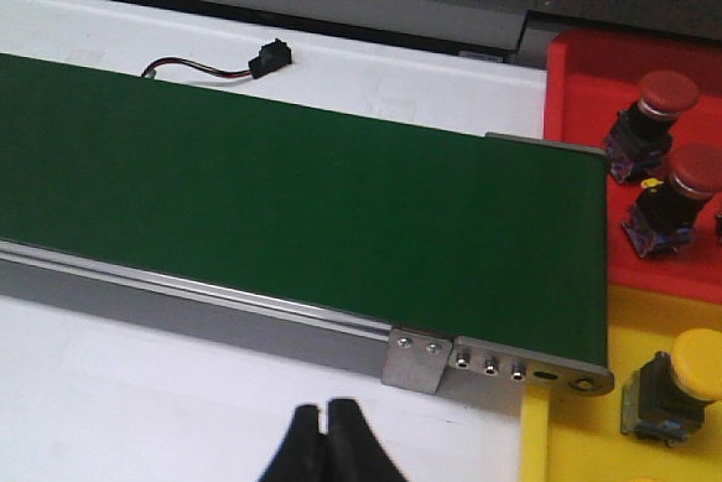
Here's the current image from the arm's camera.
Operator: If I'm looking through this camera, how far away is the red button @ (668,92)?
(a) 40.4 cm (b) 16.2 cm (c) 25.6 cm (d) 63.7 cm
Robot: (a)
Operator: how far forward must the claw go to be level with the yellow tray @ (577,452)
(a) 10.1 cm (b) 19.8 cm
Robot: (b)
Operator: how much do we translate the arm in the plane perpendicular to the gripper's axis to target the red button @ (668,92)
(a) left: 22.2 cm, down: 4.6 cm (b) right: 22.2 cm, down: 4.6 cm (c) right: 22.2 cm, up: 4.6 cm (d) left: 22.2 cm, up: 4.6 cm
Robot: (c)
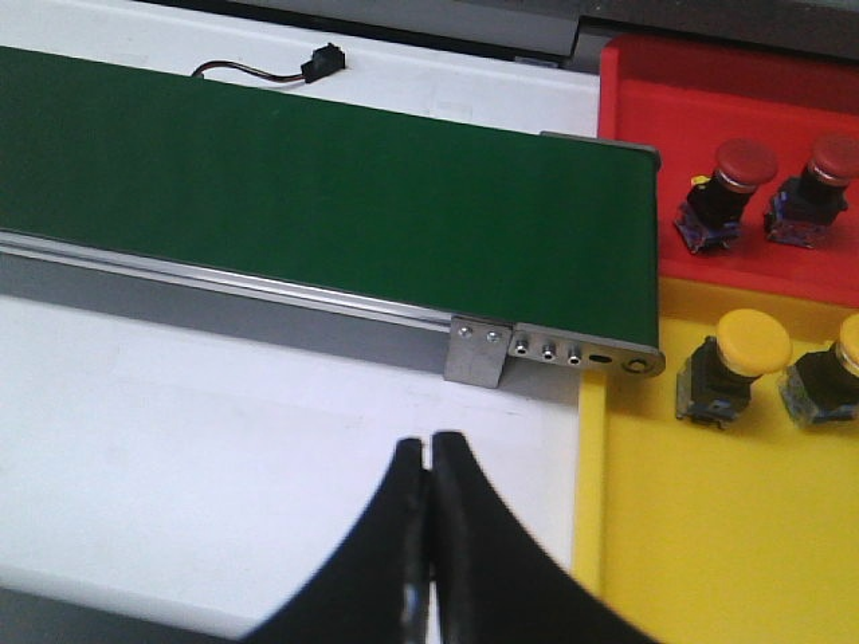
Operator: If I'm looking through this camera, how far away is the red button @ (746,161)?
(a) 27.0 cm (b) 41.6 cm
Robot: (b)
Operator: how far forward must the claw go to be level with the yellow tray @ (717,535)
(a) 19.6 cm (b) 33.1 cm (c) 11.6 cm (d) 6.9 cm
Robot: (a)
Operator: how much do we translate the arm in the plane perpendicular to the gripper's axis to target the red button @ (746,161)
(a) right: 19.6 cm, up: 1.0 cm (b) left: 19.6 cm, up: 1.0 cm
Robot: (a)
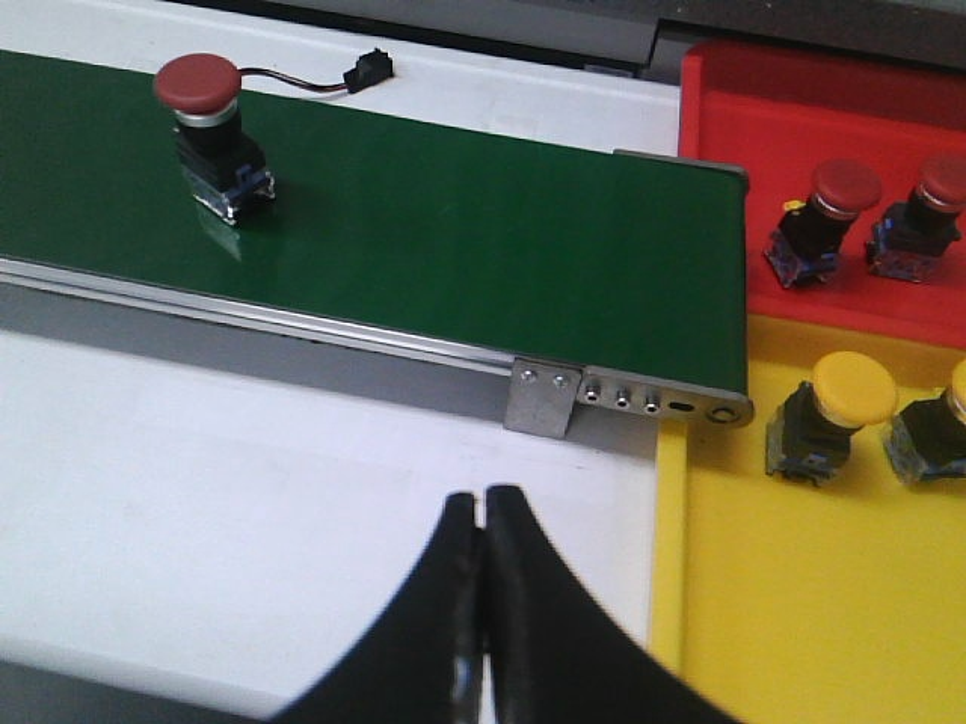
Operator: If I'm looking through this camera, how far away is the yellow tray @ (809,604)?
(a) 35.5 cm (b) 60.8 cm
Robot: (a)
Operator: how far forward must the claw go to be level with the yellow button @ (856,395)
(a) 11.8 cm (b) 20.8 cm
Robot: (b)
Operator: how much do we translate the arm in the plane perpendicular to the gripper's axis to target the red button @ (196,83)
(a) left: 13.0 cm, up: 6.3 cm (b) left: 13.0 cm, down: 6.3 cm (c) right: 13.0 cm, up: 6.3 cm (d) right: 13.0 cm, down: 6.3 cm
Robot: (a)
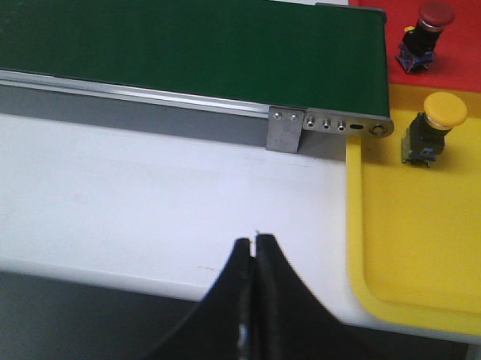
Operator: If I'm looking through this camera, how far away is the yellow cap @ (445,109)?
(a) 54.6 cm (b) 34.6 cm
Robot: (b)
Operator: how far forward must the claw go to be level with the yellow tray @ (427,228)
(a) 22.3 cm (b) 48.3 cm
Robot: (a)
